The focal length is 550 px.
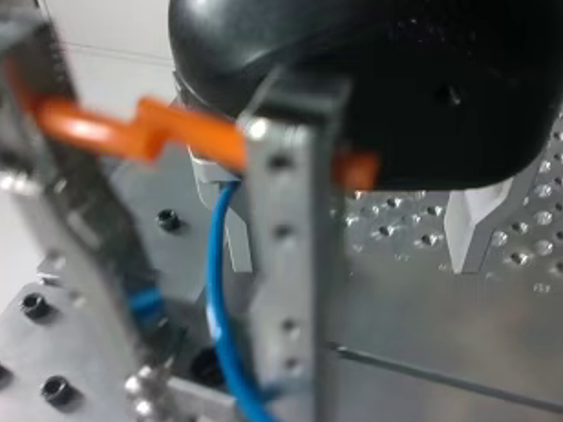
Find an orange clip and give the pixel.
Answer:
(147, 130)

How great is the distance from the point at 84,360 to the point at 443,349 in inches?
5.41

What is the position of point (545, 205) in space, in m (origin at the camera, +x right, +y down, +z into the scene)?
(0.130, -0.003, 0.268)

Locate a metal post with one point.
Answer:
(291,265)

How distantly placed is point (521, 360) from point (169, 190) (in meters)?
0.18

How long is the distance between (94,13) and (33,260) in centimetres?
79.3

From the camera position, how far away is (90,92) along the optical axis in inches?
62.40

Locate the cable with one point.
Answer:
(216,293)

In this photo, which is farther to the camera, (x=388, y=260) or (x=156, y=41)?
(x=156, y=41)

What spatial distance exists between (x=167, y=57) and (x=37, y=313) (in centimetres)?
152.0

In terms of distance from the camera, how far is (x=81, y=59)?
170.5cm

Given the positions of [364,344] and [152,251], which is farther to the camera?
[152,251]

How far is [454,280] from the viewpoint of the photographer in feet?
0.78

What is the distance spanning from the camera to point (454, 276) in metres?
0.24

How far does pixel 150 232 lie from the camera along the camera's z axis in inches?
10.30

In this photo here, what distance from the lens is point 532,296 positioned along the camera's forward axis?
0.751 ft

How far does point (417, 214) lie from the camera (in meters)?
0.27

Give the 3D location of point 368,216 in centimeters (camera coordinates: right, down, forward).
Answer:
(4.2, 0.3, 26.6)

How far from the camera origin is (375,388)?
202mm

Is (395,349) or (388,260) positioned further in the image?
(388,260)
